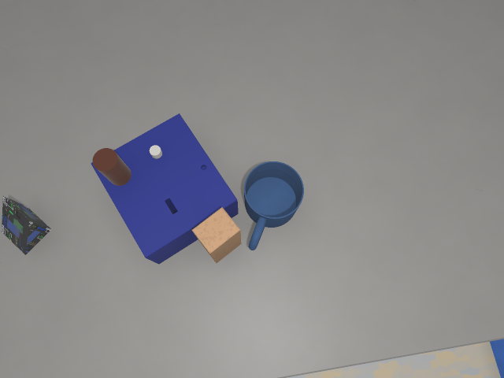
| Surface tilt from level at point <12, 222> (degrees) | 51 |
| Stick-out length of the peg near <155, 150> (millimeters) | 10 |
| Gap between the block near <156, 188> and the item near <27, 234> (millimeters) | 94 |
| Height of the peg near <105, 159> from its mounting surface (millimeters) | 50 |
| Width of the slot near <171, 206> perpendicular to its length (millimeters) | 7 |
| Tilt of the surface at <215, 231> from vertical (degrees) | 90 |
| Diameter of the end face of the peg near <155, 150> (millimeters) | 13 |
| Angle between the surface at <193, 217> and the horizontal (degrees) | 0 |
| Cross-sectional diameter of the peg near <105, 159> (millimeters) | 26 |
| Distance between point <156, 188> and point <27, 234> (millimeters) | 169 |
